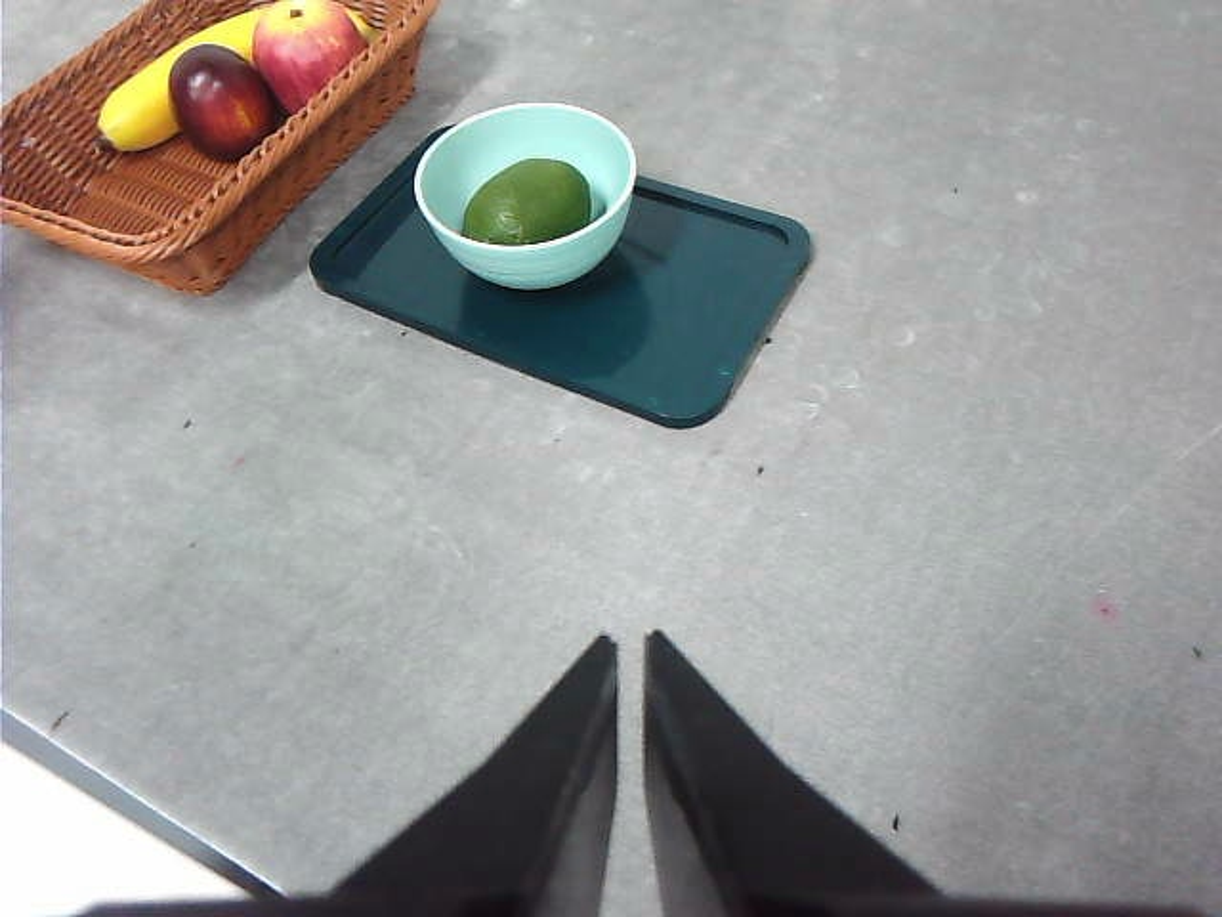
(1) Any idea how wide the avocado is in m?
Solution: 0.07
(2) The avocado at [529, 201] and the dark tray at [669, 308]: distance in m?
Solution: 0.09
